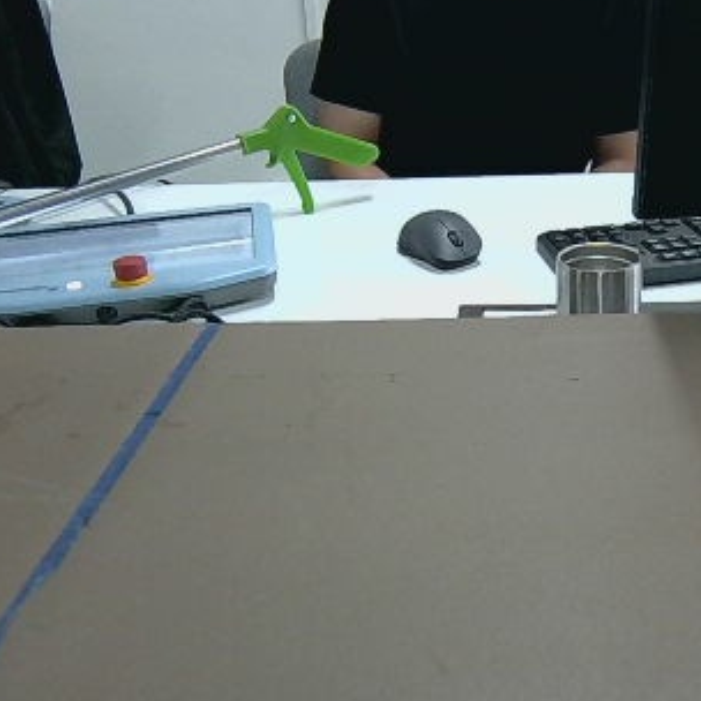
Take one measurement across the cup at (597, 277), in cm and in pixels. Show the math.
Actual size ≈ 5.6 cm
Edge pixels: (556, 277), (642, 277)
Size in pixels = 642 − 556 = 86 px
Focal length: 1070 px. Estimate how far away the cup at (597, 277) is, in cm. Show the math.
Distance from the camera = focal length × actual size / size in pixels = 1070 × 5.6 / 86 = 69.7 cm
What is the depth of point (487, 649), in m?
0.390
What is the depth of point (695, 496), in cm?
47.9
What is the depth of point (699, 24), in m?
0.663
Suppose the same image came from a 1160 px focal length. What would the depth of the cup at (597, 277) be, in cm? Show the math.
Distance from the camera = focal length × actual size / size in pixels = 1160 × 5.6 / 86 = 75.5 cm
